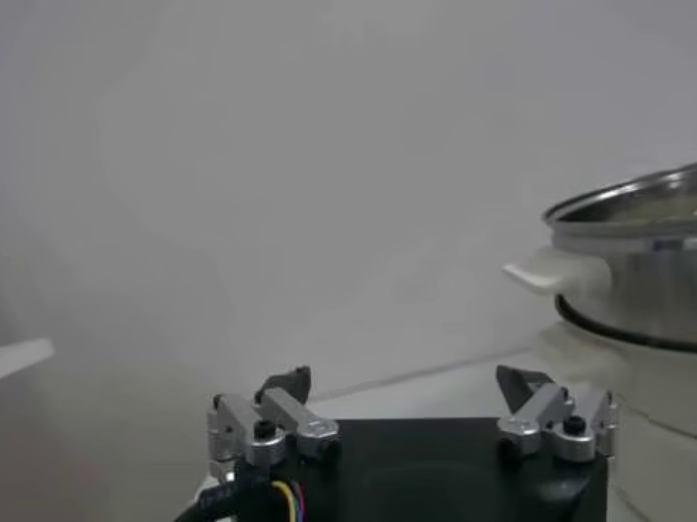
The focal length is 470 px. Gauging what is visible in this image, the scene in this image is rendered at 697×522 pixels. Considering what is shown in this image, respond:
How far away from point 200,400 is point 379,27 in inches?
22.66

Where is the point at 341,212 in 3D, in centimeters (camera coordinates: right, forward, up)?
(-0.8, 63.7, 6.6)

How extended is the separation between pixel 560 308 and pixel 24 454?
0.80 meters

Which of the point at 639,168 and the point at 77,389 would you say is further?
the point at 77,389

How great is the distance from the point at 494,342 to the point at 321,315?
0.822 ft

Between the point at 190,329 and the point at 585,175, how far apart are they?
589mm

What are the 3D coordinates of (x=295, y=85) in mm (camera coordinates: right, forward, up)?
(-67, 613, 227)

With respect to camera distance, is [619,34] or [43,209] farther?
[43,209]

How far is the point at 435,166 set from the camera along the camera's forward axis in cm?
61.9

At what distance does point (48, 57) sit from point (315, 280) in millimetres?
447

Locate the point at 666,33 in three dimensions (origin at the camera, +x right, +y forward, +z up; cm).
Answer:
(41.0, 57.0, 29.3)

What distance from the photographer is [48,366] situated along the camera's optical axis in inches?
27.72

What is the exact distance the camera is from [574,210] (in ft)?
1.27

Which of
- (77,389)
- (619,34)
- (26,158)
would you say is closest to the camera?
(619,34)

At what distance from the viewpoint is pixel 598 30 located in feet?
1.89

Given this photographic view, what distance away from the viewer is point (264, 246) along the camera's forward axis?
2.141ft

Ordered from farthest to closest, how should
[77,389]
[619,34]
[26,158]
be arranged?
[77,389] → [26,158] → [619,34]

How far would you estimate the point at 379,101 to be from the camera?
0.61 m

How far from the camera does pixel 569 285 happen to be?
0.897 feet

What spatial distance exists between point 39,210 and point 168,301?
0.691 feet

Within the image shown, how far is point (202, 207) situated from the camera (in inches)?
25.54

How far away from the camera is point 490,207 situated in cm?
62.3

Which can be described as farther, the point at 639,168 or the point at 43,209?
the point at 43,209
